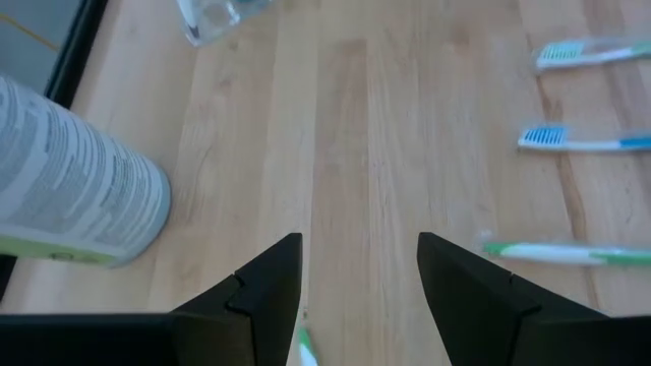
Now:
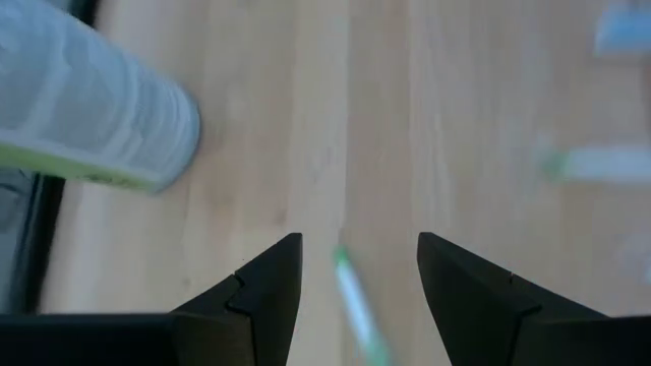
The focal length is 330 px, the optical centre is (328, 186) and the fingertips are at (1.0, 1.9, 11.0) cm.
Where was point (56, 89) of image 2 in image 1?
[31, 176]
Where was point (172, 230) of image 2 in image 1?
[132, 306]
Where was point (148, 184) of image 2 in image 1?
[110, 260]
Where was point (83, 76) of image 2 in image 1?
[59, 162]
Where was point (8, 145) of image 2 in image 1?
out of view
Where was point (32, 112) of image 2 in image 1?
[2, 198]
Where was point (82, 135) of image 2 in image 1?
[49, 217]
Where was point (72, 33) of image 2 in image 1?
[54, 120]
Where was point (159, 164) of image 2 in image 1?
[125, 239]
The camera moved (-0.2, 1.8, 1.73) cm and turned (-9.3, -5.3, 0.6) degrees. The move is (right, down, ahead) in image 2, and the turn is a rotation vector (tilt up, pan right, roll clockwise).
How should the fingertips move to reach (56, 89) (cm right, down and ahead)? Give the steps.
In image 1: (31, 176)
Lens distortion: small
Without the rotation = (31, 176) rotated by (9.3, 5.3, -0.6) degrees = (78, 127)
Disparity in y = 127 - 89 = 38 px
Pixels from centre = 127 - 186 = -59 px
Depth = (focal length · move down - pixels from centre · move ahead) / disparity = (330 · 1.8 - (-59) · 1.73) / 38 = (594 - (-102.07)) / 38 = 696.07 / 38 = 18.3 cm
Right of the camera ≈ -15.3 cm
Down from the camera ≈ -5.4 cm
Offset = (right, down, depth) - fingertips = (-15.3, -5.4, 18.3) - (1.0, 1.9, 11.0) = (-16.3, -7.3, 7.3) cm
Between the fingers? no
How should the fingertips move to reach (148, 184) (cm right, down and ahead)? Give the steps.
In image 1: (110, 260)
Lens distortion: small
Without the rotation = (110, 260) rotated by (9.3, 5.3, -0.6) degrees = (156, 205)
Disparity in y = 205 - 184 = 21 px
Pixels from centre = 205 - 186 = 19 px
Depth = (focal length · move down - pixels from centre · move ahead) / disparity = (330 · 1.8 - 19 · 1.73) / 21 = (594 - 32.87) / 21 = 561.13 / 21 = 26.7 cm
Right of the camera = (x - centre x) · depth / focal length = (148 - 328) · 26.7 / 330 = -14.6 cm
Down from the camera = (y - centre y) · depth / focal length = (184 - 186) · 26.7 / 330 = -0.2 cm
Offset = (right, down, depth) - fingertips = (-14.6, -0.2, 26.7) - (1.0, 1.9, 11.0) = (-15.6, -2.1, 15.7) cm
Between the fingers? no
